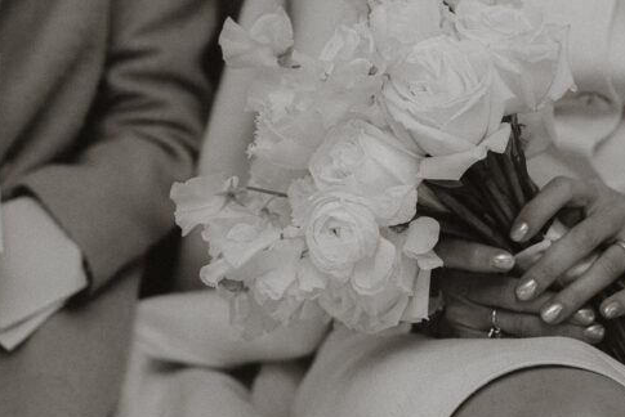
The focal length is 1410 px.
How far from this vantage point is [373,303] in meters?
1.07

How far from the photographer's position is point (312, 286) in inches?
41.4

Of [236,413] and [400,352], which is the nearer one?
[400,352]

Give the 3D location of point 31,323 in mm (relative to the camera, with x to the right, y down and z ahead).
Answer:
(-298, 122, 1523)

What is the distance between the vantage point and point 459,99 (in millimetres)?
1021

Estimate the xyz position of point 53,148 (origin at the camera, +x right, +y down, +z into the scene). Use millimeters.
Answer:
(-304, -71, 1671)

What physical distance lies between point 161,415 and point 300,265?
0.53 metres

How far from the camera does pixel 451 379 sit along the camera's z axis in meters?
1.15

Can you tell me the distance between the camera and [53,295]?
5.03ft

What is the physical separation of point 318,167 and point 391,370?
25 cm

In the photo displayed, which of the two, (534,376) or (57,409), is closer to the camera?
(534,376)

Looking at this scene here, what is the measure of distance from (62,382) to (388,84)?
2.04 ft

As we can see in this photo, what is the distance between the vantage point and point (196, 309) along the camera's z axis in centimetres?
161

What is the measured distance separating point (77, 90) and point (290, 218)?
62cm

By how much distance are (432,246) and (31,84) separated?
2.29ft

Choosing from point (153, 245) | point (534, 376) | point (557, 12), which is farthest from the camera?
point (153, 245)

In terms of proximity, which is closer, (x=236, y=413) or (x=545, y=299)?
(x=545, y=299)

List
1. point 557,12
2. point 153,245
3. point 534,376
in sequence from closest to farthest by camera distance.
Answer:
point 534,376, point 557,12, point 153,245

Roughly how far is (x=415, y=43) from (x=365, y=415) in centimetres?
35

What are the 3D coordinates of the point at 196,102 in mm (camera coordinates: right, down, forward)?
(-143, -131, 1742)

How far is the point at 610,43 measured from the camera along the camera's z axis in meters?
1.42

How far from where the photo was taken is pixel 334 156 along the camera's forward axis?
1.06m

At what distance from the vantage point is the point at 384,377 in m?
1.23
